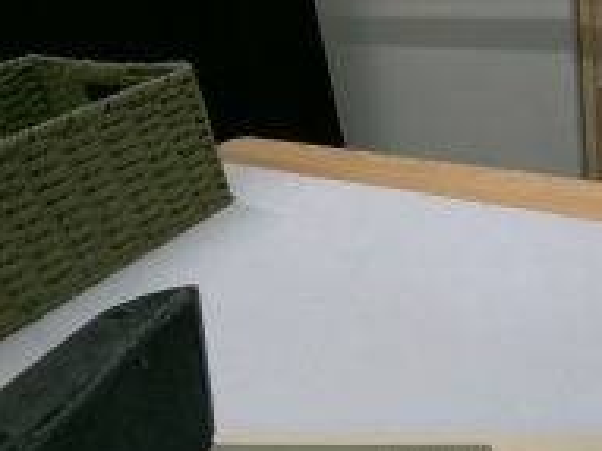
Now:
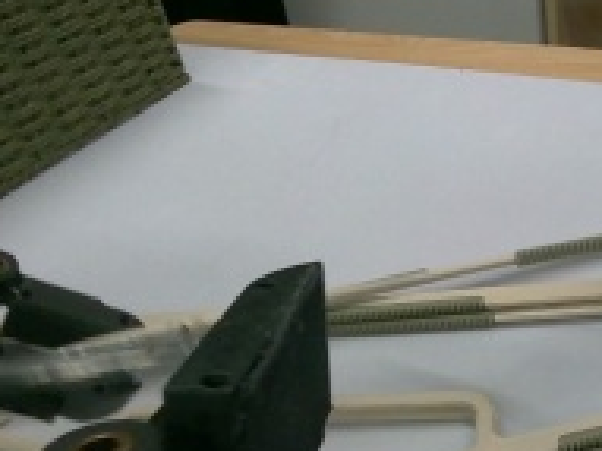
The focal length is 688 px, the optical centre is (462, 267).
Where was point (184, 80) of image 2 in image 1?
[228, 201]
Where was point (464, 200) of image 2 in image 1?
[478, 342]
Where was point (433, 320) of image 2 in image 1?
out of view
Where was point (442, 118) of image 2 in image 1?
[465, 253]
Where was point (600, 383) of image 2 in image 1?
out of view
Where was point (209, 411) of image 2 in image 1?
on the gripper
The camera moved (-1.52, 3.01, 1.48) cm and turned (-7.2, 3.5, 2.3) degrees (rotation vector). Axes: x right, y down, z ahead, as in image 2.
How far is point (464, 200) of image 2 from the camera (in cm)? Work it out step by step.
In image 1: (478, 342)
Lens distortion: small
Corrected for the turn = (478, 342) rotated by (7.2, -3.5, -2.3) degrees = (437, 255)
Parallax in y = 255 - 200 = 55 px
Pixels from centre = 255 - 267 = -12 px
Depth = (focal length × move down - pixels from centre × move ahead) / parallax = (688 × 3.01 - (-12) × 1.48) / 55 = (2070.88 - (-17.76)) / 55 = 2088.64 / 55 = 38.0 cm
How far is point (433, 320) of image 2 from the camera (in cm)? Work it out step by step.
In image 1: out of view, so can't triangulate
Estimated depth ≈ 30.0 cm
